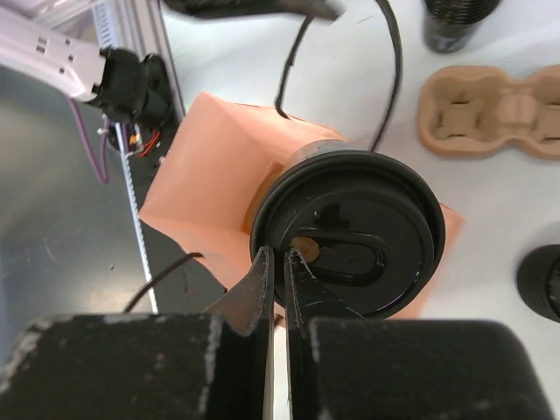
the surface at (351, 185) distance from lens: 14.0 centimetres.
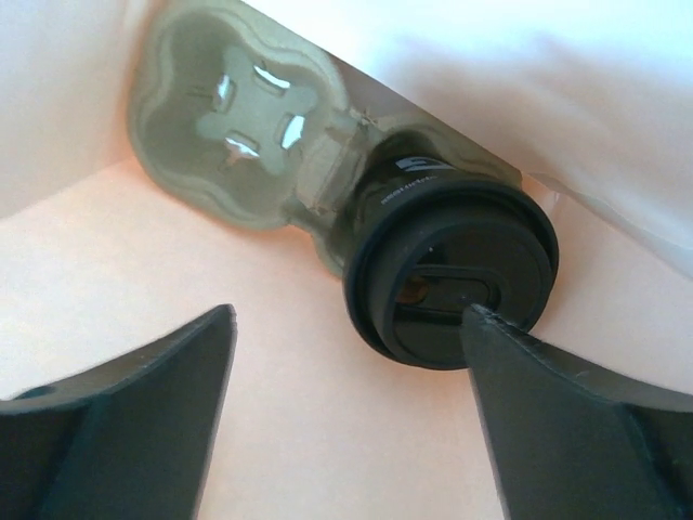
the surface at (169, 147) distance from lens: 20.1 centimetres.
